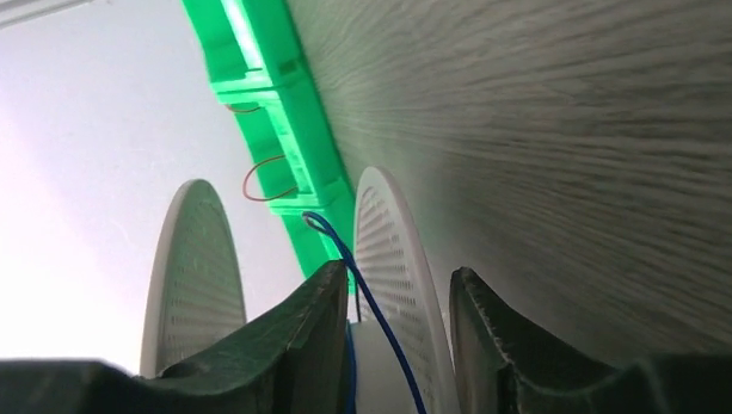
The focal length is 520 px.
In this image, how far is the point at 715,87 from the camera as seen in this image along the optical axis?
0.058 m

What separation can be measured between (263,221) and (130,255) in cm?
19.0

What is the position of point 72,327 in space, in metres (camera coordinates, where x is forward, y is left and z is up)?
(0.766, 0.418, -0.173)

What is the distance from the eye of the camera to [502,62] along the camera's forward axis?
0.356 ft

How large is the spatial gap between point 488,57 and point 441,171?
0.075 meters

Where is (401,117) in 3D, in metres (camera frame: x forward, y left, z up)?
(0.210, -0.015, 0.036)

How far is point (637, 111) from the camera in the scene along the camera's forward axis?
7.4 centimetres

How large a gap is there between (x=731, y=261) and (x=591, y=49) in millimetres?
37

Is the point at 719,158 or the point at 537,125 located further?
the point at 537,125

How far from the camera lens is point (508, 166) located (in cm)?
12.7

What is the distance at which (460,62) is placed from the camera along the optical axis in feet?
0.425

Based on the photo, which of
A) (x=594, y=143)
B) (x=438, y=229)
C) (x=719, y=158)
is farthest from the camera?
(x=438, y=229)

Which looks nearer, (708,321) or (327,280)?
(708,321)

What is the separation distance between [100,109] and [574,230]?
0.738m

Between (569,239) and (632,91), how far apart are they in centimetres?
4.5

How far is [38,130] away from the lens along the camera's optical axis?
70.6 cm

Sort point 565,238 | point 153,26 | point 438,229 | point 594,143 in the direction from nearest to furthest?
1. point 594,143
2. point 565,238
3. point 438,229
4. point 153,26

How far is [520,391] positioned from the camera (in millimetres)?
61

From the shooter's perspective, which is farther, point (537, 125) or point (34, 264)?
point (34, 264)

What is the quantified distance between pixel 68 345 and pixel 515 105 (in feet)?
2.733

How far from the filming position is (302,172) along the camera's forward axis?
0.472 meters

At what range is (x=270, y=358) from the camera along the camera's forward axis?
0.261ft

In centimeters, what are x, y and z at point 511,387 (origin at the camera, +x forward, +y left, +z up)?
(6.5, -1.9, -2.3)
